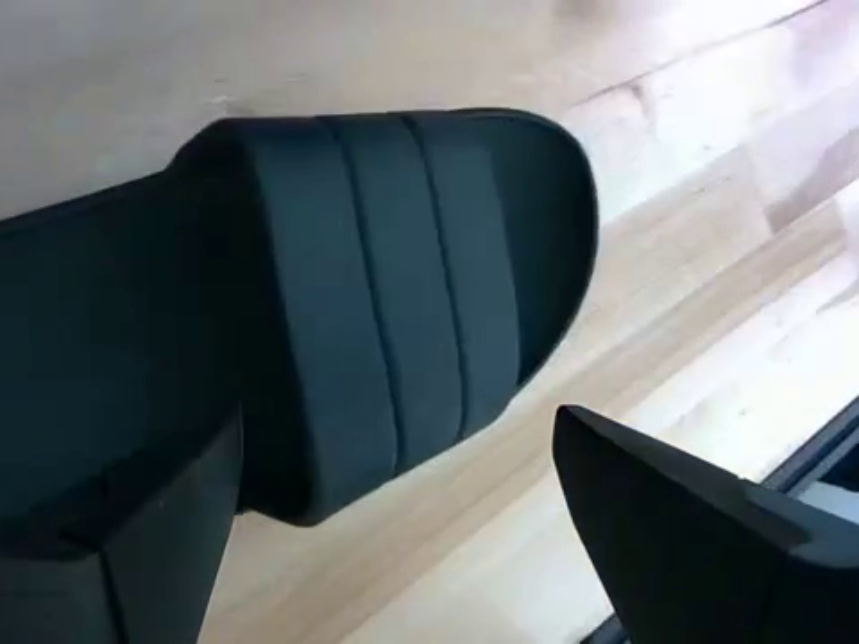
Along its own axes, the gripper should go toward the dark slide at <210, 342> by 4.1cm left and 0.8cm up.
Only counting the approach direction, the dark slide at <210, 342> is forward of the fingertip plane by 2.4cm.
